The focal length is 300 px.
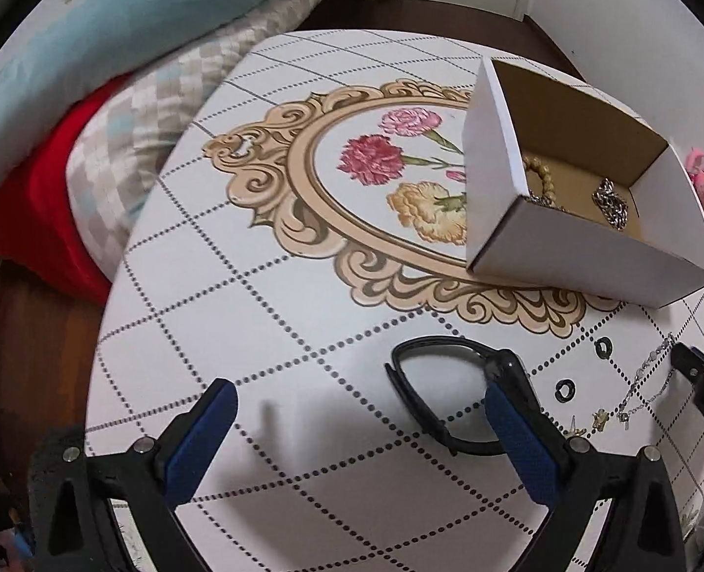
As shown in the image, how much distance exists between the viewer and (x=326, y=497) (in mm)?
123

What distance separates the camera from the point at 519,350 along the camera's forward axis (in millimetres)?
143

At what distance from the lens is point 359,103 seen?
8.40 inches

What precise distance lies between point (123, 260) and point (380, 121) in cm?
21.8

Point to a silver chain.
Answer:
[649,386]

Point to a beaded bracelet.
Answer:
[541,171]

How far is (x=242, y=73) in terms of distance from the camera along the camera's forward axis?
0.246 m

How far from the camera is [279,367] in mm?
147

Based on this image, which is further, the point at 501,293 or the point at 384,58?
the point at 384,58

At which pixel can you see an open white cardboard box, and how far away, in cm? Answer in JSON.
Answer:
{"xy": [577, 253], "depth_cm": 11.6}

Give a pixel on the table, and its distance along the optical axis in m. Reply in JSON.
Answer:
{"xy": [239, 331], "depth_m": 0.154}

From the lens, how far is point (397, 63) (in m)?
0.237

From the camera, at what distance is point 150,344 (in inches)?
6.02

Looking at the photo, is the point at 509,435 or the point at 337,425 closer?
the point at 509,435

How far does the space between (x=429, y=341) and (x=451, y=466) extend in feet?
0.217

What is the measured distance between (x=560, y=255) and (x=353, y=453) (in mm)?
141

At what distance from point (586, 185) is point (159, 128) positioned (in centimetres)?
40.2

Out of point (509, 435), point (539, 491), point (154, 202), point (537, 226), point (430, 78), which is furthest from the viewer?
point (430, 78)

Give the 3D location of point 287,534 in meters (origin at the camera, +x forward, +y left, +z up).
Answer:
(0.115, 0.035, -0.129)

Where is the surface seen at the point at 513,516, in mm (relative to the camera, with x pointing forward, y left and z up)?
(110, -87, -125)

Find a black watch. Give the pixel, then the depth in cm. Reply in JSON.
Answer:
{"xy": [448, 391], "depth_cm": 13.9}

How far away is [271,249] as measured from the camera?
0.170 m
